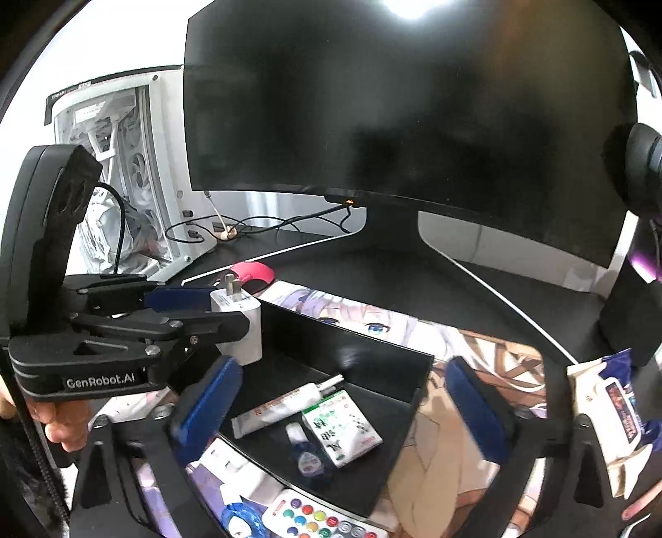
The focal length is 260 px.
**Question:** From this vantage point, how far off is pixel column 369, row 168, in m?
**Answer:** 0.234

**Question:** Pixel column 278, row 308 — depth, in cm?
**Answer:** 21.9

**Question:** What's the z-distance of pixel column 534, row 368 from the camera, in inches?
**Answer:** 8.6

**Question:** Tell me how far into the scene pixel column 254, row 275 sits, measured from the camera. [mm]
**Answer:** 351

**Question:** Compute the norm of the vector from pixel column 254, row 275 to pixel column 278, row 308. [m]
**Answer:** 0.154

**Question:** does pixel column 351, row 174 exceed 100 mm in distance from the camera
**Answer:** yes

